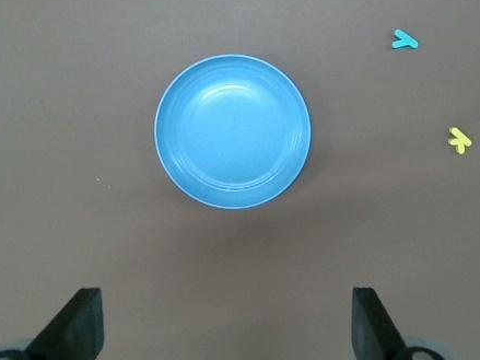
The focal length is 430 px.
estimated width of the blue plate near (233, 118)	19.6 centimeters
